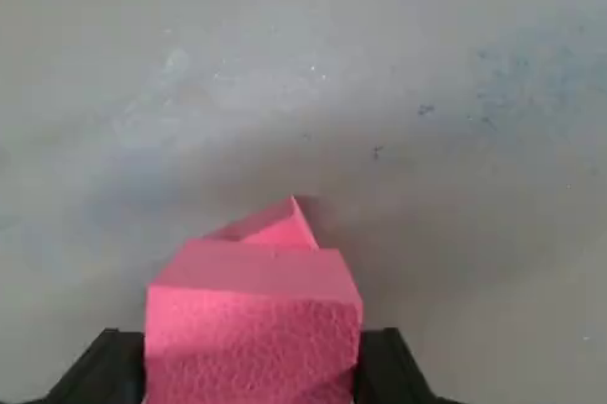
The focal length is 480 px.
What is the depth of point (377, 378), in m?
0.11
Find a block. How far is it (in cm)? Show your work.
Pixel: (252, 319)
Opposite edges: (147, 336), (358, 342)
Size in the image = sqrt((358 - 147)**2 + (342 - 336)**2) = 211 px
Actual size ~ 5.5 cm
Depth = focal length * actual size / size in the image = 480 * 5.5 / 211 = 12.5 cm
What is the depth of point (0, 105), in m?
0.24
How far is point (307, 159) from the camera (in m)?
0.24
